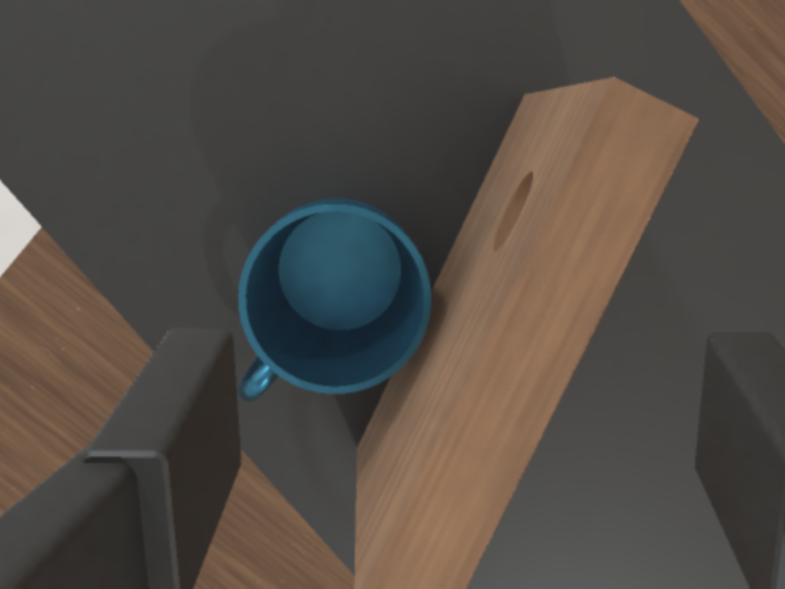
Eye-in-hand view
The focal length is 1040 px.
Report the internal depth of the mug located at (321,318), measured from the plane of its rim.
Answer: approximately 9.9cm
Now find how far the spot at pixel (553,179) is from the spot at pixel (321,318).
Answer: approximately 22.2cm
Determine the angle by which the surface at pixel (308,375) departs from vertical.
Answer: approximately 2°
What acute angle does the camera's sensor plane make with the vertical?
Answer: approximately 81°
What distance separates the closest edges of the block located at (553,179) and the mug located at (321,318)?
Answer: approximately 0.7cm
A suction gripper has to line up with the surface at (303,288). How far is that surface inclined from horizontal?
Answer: approximately 0°
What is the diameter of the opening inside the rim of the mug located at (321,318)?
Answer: approximately 8.1cm
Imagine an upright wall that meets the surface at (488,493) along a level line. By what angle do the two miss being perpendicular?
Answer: approximately 0°
